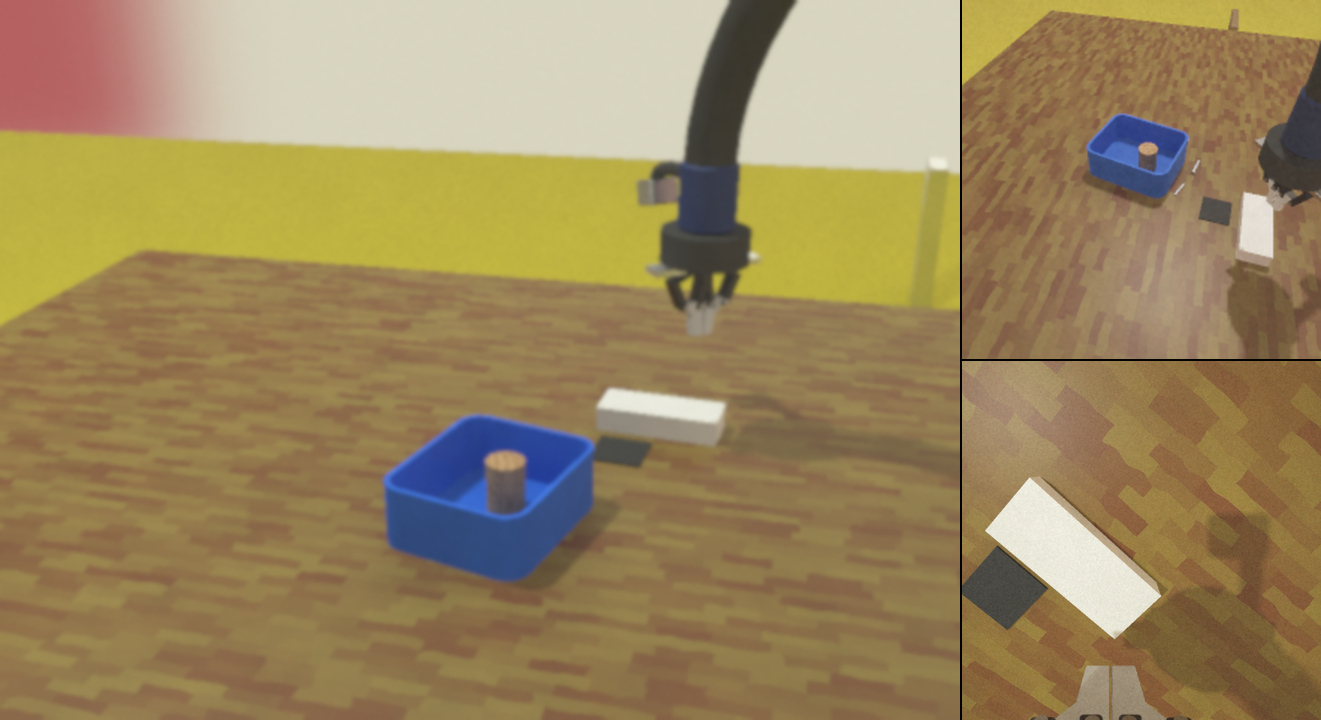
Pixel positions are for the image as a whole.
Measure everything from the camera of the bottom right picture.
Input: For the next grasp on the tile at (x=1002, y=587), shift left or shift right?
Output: I'd say left.
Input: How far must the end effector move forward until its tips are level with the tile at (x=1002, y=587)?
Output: The tile at (x=1002, y=587) is 9.7 cm ahead.
